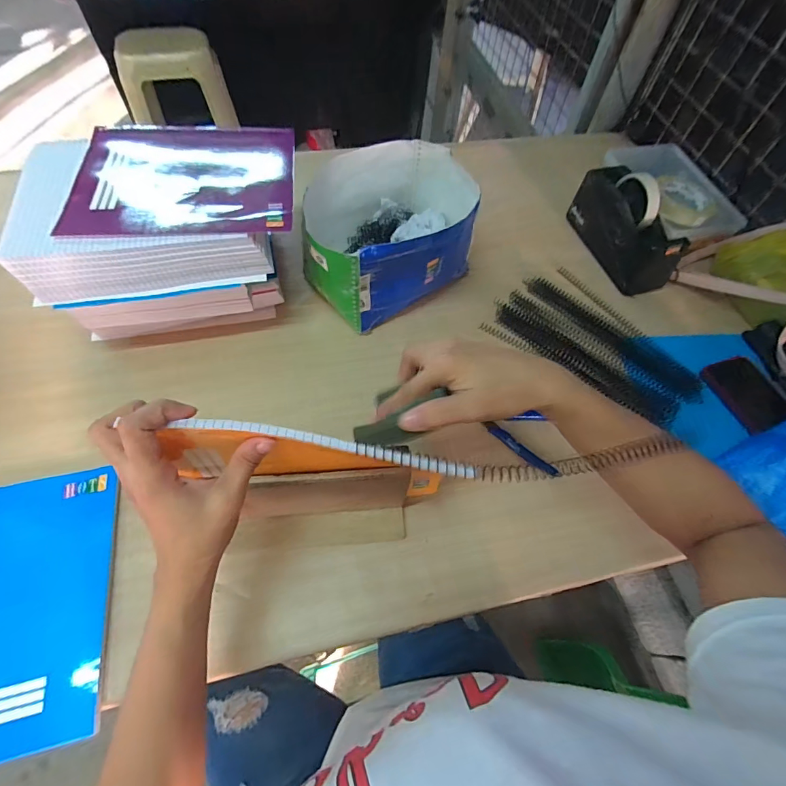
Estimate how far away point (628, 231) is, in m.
0.62
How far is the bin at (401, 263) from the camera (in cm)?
60.1
